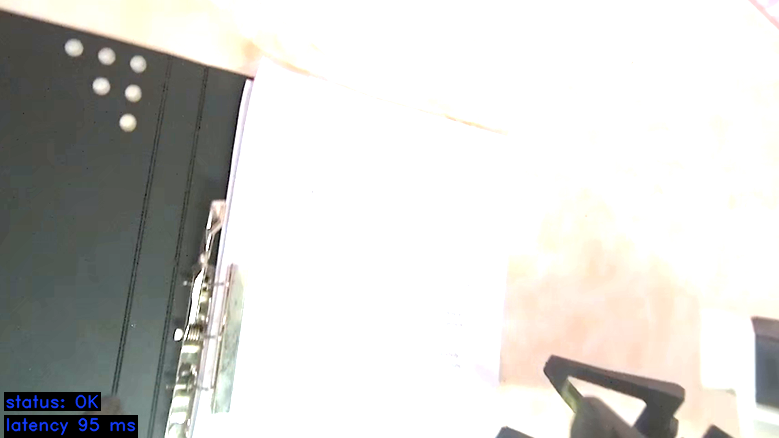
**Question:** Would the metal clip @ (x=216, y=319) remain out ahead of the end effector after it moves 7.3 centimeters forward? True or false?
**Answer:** True

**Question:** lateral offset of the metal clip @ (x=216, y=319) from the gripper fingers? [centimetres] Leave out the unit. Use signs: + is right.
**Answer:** -6.4

